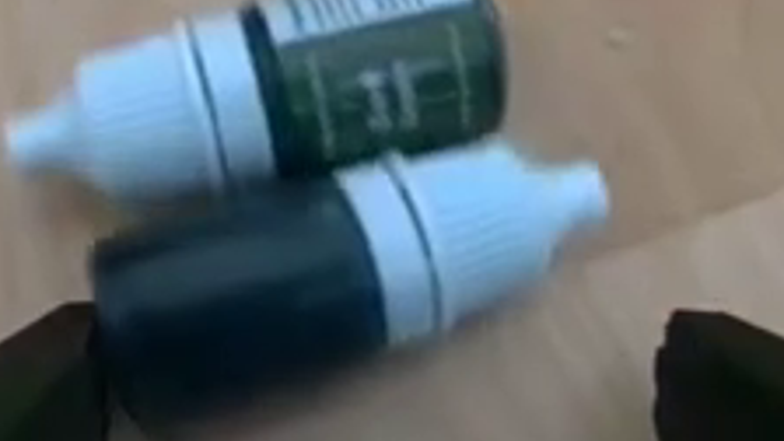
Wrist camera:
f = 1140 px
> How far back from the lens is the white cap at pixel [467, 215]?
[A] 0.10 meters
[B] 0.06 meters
[A] 0.10 meters
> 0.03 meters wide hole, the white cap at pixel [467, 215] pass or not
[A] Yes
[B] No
[A] Yes
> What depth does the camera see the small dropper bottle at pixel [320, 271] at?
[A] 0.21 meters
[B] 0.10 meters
[B] 0.10 meters
